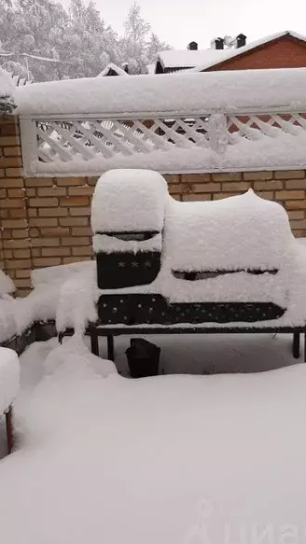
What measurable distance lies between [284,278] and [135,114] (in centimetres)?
199

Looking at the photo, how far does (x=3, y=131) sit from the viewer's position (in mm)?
4163

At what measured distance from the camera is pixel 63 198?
4283 millimetres

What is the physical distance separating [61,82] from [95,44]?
3655 centimetres

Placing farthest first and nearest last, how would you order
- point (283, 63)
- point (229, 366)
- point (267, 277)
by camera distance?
point (283, 63), point (229, 366), point (267, 277)

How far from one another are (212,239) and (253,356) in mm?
1150

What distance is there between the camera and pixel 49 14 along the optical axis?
114 ft

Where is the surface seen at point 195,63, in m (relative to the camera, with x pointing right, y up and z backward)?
(2.37, 11.59, -26.48)

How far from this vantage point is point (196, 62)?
26561mm

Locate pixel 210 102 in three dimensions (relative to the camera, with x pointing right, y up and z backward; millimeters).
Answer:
(483, 1426, -3990)

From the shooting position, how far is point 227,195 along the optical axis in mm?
4198

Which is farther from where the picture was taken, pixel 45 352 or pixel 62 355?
pixel 45 352

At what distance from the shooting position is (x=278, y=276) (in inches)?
122

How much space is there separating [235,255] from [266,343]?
114 cm

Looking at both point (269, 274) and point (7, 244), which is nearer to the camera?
point (269, 274)

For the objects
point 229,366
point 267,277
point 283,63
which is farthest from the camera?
point 283,63

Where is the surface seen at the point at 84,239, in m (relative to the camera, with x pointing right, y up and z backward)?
(-0.62, 0.29, -4.33)

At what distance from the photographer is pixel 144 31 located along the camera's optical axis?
138ft

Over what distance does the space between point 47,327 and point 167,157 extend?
1.88 m

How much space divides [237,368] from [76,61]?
119ft

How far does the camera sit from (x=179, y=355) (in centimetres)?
385

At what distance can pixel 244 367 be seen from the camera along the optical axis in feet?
12.0

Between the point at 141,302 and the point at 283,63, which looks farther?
the point at 283,63
